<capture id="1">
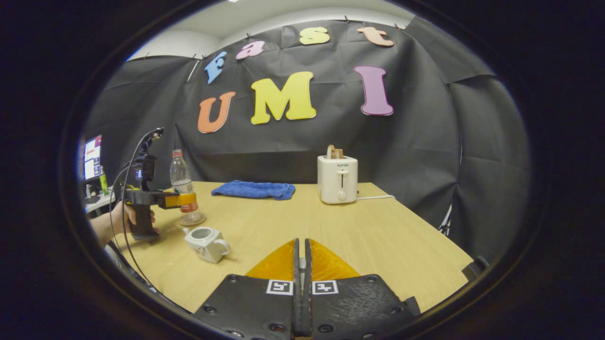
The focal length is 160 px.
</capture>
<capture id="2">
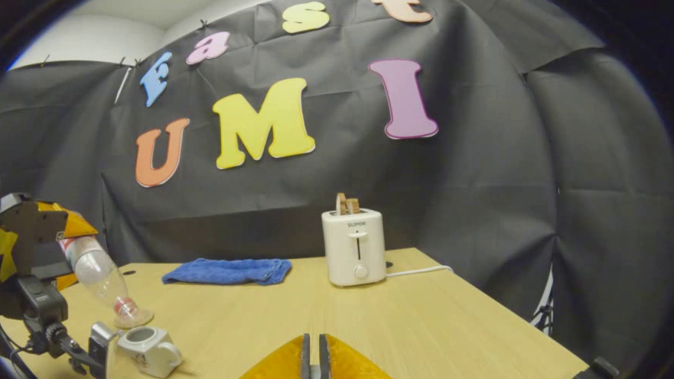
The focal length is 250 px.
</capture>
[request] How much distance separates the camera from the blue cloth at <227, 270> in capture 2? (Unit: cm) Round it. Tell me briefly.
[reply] 59 centimetres.
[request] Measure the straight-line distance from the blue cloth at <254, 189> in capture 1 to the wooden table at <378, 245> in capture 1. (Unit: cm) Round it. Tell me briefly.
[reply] roughly 54 centimetres
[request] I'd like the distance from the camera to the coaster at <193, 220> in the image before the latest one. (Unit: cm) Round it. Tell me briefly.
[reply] Looks like 34 centimetres.
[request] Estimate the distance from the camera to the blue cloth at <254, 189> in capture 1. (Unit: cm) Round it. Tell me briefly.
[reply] Roughly 64 centimetres.
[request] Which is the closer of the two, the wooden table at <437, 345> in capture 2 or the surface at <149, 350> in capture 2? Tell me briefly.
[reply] I'd say the surface at <149, 350> in capture 2.
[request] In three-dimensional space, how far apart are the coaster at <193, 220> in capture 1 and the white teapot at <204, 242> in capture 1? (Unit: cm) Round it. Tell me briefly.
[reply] It's about 23 centimetres.
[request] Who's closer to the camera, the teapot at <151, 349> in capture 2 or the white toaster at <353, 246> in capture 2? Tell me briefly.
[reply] The teapot sits closer.
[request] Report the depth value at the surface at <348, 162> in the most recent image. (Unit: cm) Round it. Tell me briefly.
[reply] Approximately 72 centimetres.
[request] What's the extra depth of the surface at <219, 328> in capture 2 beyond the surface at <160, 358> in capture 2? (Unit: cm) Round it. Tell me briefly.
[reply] The surface at <219, 328> in capture 2 is 15 centimetres farther back.
